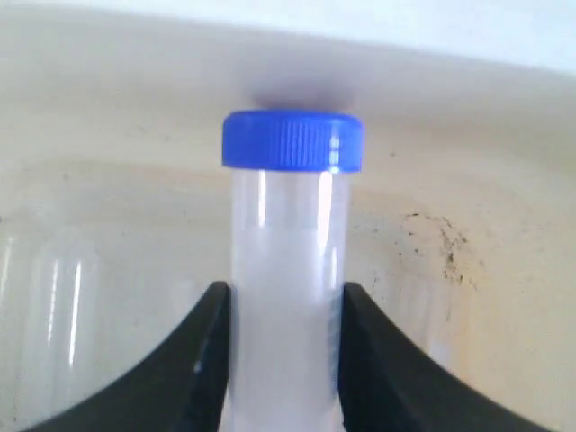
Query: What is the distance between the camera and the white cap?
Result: I can't see the white cap here.
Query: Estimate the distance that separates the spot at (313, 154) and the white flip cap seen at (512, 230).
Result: No white flip cap in view, so I can't say.
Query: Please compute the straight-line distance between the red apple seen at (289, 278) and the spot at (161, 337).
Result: I'd need a view that shows the red apple, and this one doesn't.
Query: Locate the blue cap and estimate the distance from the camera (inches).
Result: (292, 140), 3.5 inches
